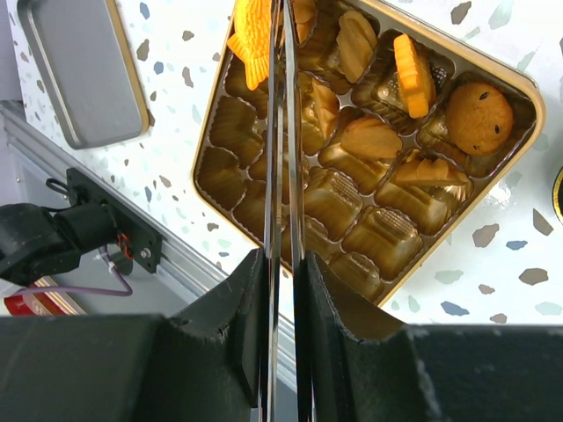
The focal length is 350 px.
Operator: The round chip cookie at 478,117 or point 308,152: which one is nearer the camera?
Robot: The round chip cookie at 478,117, by the look of it.
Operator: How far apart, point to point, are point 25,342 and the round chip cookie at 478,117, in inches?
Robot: It's about 8.2 inches.
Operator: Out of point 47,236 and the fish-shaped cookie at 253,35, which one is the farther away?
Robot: My answer is point 47,236.
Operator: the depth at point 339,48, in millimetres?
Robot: Depth: 209 millimetres.
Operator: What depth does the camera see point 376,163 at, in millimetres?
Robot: Looks like 225 millimetres.
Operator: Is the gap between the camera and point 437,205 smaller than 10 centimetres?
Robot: No
